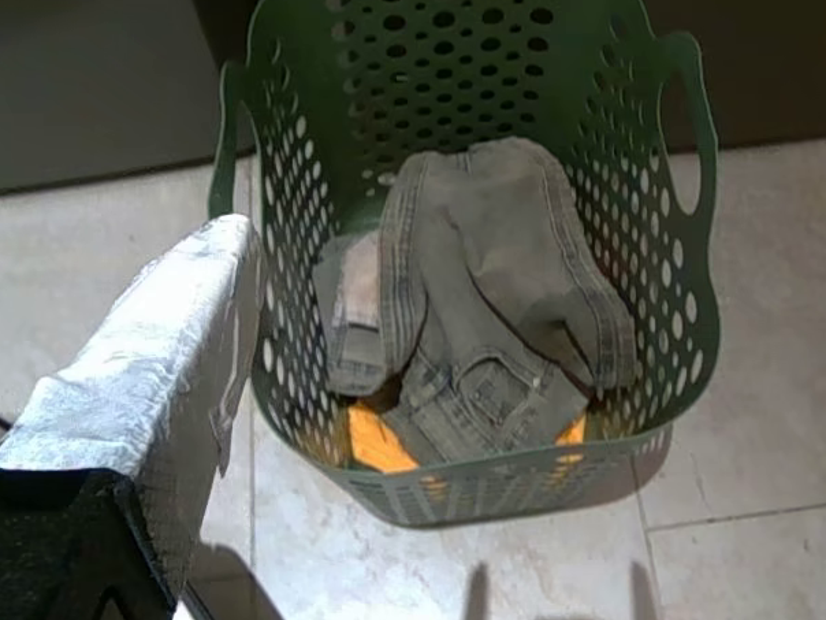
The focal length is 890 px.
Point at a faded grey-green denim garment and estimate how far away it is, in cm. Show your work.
Pixel: (508, 337)
Opposite edges: (378, 318), (604, 278)
Size in pixels = √((604 − 378)² + (318 − 278)²) = 230 px
True size ≈ 18.3 cm
Distance = focal length × true size / size in pixels = 890 × 18.3 / 230 = 70.8 cm
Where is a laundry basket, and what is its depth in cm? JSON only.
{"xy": [428, 49], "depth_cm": 74.0}
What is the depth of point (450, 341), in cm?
71.3
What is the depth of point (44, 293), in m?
0.845
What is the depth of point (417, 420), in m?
0.726
